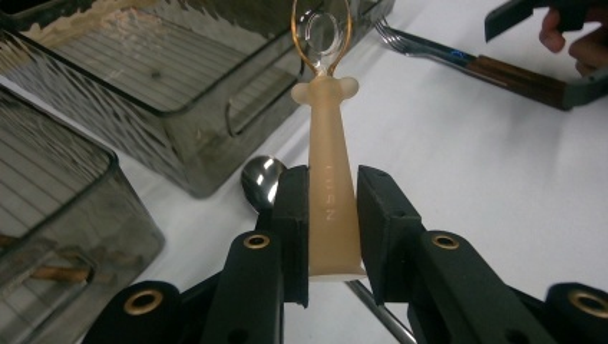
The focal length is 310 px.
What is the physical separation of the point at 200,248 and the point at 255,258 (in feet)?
0.441

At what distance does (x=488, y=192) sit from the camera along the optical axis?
22.2cm

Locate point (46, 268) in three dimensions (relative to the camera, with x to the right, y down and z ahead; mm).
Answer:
(-97, 37, 117)

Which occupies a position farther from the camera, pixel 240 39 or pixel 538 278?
pixel 240 39

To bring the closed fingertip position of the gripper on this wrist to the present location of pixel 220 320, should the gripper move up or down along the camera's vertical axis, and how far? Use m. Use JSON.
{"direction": "down", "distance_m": 0.017}

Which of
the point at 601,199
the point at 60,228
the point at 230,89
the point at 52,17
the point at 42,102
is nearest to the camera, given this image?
the point at 60,228

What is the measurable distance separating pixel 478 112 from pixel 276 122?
181 mm

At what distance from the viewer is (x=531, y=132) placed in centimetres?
26.2

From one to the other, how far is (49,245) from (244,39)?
0.796 feet

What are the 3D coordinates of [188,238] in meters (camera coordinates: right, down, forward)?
(-0.069, 0.041, 0.189)

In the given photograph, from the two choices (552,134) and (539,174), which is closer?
(539,174)

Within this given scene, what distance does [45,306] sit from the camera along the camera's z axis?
0.127 meters

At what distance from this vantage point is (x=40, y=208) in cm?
19.3

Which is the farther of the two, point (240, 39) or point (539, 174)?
point (240, 39)

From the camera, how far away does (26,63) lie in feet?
0.669

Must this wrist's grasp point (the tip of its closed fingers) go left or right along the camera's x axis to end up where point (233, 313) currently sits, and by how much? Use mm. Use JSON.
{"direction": "left", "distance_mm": 22}

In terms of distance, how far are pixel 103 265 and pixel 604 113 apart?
404 millimetres

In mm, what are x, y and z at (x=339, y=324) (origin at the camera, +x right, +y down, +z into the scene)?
(19, 82, 164)

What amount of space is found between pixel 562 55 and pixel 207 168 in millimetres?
393

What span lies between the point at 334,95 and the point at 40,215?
0.194 metres

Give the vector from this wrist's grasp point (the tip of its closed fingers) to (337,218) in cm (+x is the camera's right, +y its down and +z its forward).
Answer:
(0.0, 0.7, -2.0)

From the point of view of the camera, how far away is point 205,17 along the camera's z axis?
307 millimetres

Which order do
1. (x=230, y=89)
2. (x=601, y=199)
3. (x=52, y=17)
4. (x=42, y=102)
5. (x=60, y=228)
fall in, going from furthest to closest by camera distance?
1. (x=52, y=17)
2. (x=42, y=102)
3. (x=601, y=199)
4. (x=230, y=89)
5. (x=60, y=228)

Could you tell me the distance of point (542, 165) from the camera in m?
0.241

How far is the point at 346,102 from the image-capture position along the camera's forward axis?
0.272 meters

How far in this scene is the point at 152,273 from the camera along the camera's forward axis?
0.175 metres

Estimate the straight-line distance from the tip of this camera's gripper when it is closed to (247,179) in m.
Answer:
0.093
